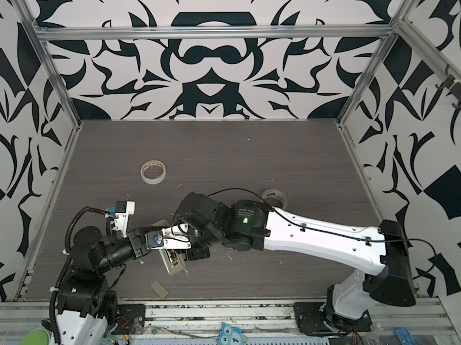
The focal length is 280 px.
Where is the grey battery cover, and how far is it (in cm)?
(155, 285), 81.1 cm
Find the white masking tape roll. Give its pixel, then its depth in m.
(152, 172), 1.052 m
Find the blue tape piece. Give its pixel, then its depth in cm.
(403, 335), 71.4 cm
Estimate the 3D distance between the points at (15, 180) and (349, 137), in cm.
129.4
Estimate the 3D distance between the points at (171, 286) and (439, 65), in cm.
95.4
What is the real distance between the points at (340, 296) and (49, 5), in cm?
113.7
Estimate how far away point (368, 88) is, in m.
1.104
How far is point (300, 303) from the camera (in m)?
0.776
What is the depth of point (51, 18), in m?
0.924
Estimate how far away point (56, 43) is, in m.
0.992
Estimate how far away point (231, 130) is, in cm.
124.5
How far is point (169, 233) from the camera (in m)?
0.570
